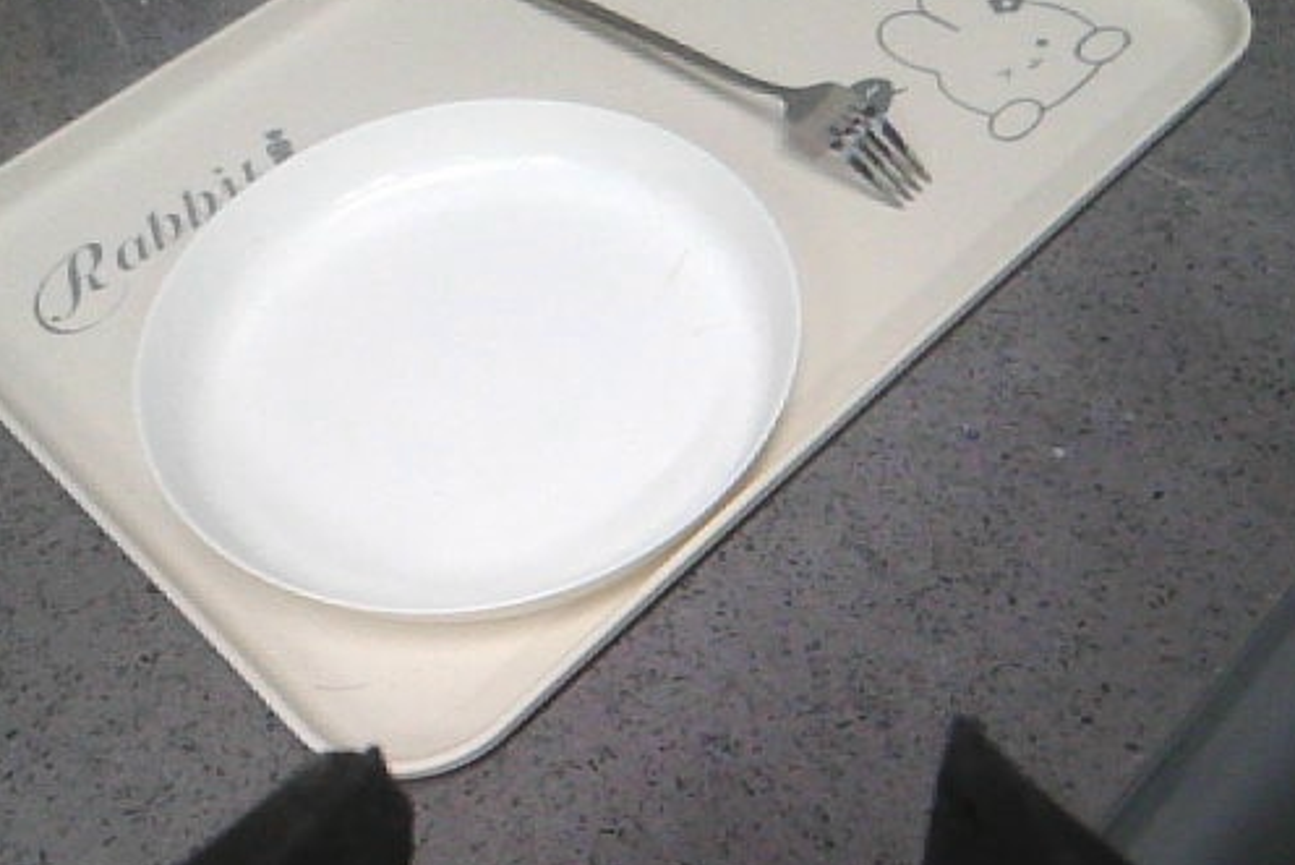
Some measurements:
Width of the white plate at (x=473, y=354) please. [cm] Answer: Something like 18.2 cm.
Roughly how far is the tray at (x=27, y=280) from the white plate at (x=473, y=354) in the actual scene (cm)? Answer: About 15.0 cm.
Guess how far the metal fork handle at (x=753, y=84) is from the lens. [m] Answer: I'd estimate 0.421 m.
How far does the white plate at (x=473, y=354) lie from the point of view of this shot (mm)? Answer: Maybe 371 mm.
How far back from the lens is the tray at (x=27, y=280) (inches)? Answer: 15.9 in from the camera.
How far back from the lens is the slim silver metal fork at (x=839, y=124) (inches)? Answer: The depth is 15.7 in.
